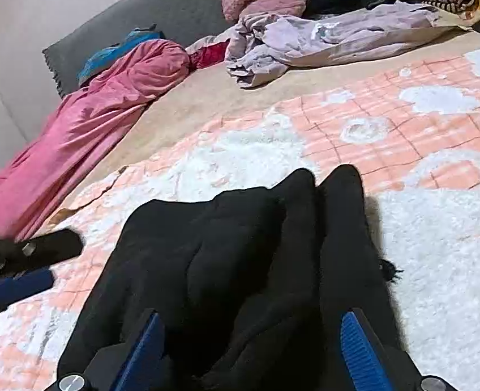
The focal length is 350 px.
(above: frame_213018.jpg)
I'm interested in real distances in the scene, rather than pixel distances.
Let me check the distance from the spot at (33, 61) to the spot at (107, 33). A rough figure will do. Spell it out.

Eighty-three centimetres.

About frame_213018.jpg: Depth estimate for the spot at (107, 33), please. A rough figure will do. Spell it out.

One hundred ninety-five centimetres.

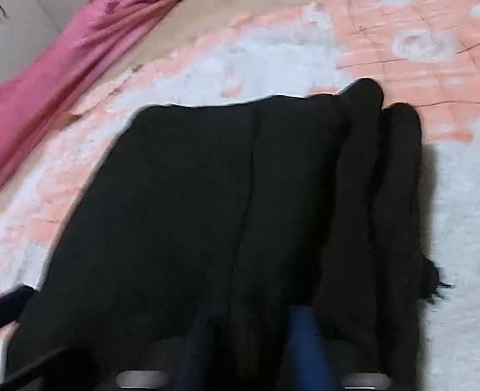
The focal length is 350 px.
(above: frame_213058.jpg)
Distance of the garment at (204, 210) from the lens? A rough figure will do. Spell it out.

Seventeen centimetres.

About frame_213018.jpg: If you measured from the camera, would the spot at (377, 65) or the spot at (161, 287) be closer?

The spot at (161, 287).

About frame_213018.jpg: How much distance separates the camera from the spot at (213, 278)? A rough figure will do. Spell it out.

Twenty centimetres.

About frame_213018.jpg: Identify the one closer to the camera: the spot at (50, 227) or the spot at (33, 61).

The spot at (50, 227).

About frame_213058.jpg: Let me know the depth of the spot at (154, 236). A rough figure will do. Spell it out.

Seventeen centimetres.

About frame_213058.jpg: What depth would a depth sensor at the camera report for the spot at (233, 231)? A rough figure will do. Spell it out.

Fifteen centimetres.

